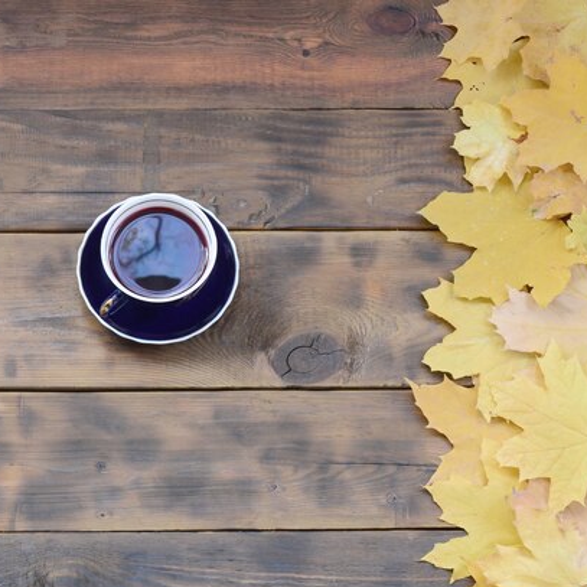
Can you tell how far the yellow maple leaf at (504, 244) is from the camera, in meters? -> 1.393
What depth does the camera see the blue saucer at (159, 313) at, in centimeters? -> 134.3
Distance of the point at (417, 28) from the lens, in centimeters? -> 147.1
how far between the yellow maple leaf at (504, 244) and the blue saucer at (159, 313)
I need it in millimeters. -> 328
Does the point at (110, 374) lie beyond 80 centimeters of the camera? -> yes
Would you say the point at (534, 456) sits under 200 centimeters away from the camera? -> yes
